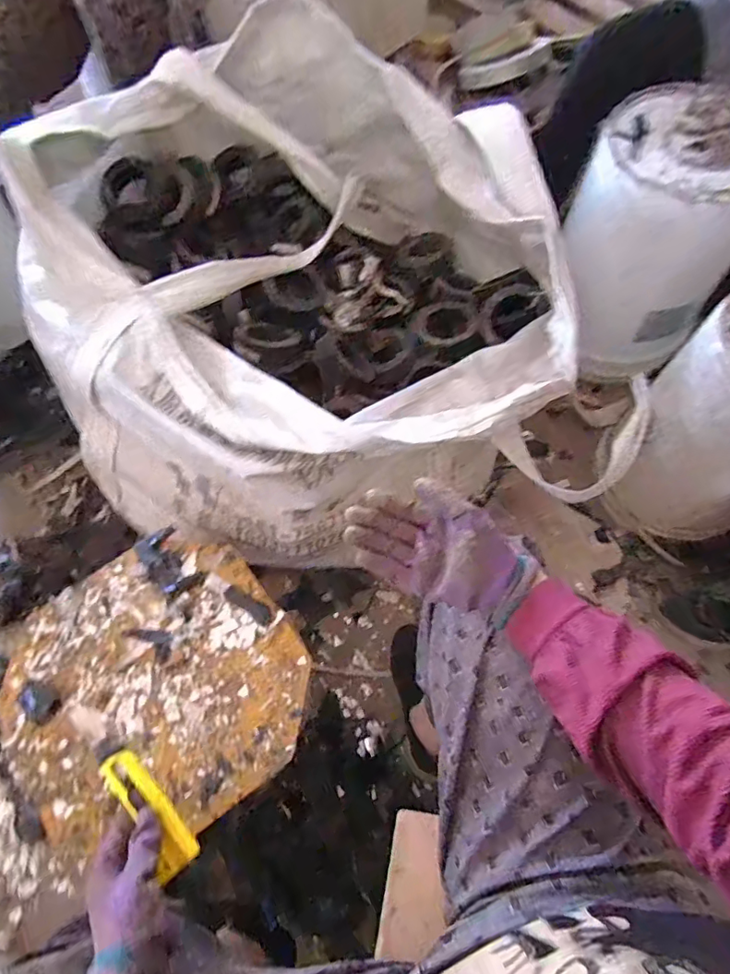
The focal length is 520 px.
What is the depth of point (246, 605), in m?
0.691
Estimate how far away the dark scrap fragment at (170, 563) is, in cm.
72.1
